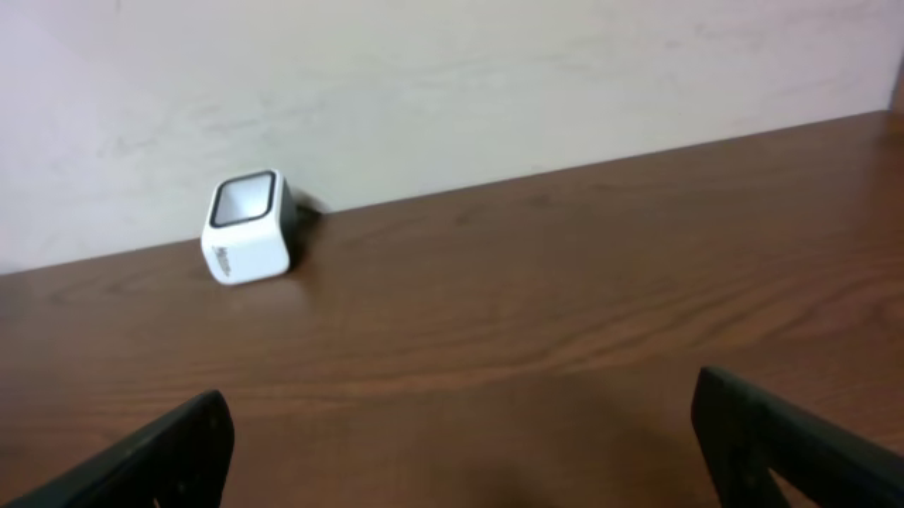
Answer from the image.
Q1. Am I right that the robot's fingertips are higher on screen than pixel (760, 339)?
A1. No.

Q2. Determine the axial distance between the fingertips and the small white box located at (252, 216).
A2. 0.380 m.

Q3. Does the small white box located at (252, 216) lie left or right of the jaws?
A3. Left, as far as I can tell.

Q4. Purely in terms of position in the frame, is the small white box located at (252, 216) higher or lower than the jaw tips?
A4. The small white box located at (252, 216) is higher in the frame.

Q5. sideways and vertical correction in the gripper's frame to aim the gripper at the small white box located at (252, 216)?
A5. You'd move 0.209 m left and 0.094 m down.

